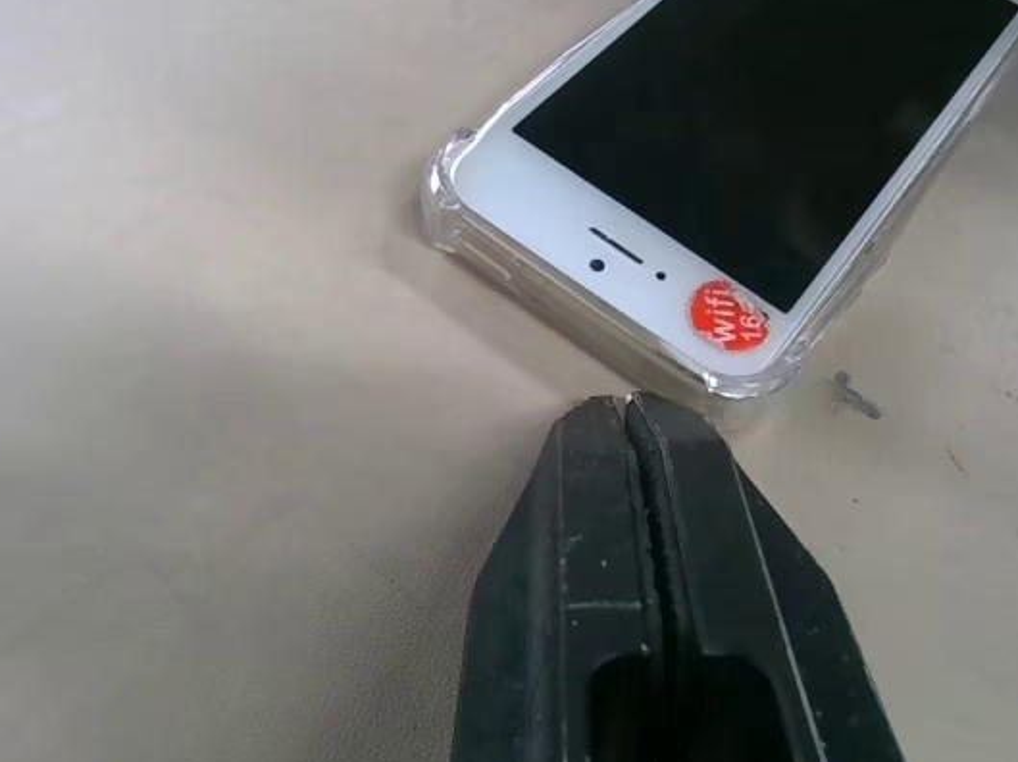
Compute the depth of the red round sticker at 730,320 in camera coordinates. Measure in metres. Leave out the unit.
0.106
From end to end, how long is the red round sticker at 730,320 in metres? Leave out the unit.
0.011
